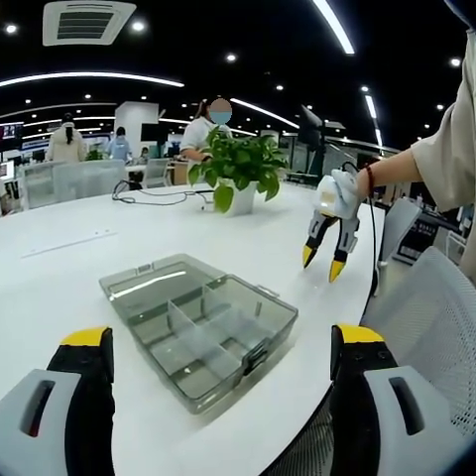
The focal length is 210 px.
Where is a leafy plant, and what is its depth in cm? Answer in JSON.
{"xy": [245, 161], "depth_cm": 64.6}
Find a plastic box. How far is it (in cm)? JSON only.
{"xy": [180, 319], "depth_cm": 21.1}
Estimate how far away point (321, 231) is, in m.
0.375
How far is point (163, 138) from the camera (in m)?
3.704
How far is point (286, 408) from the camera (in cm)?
14.7
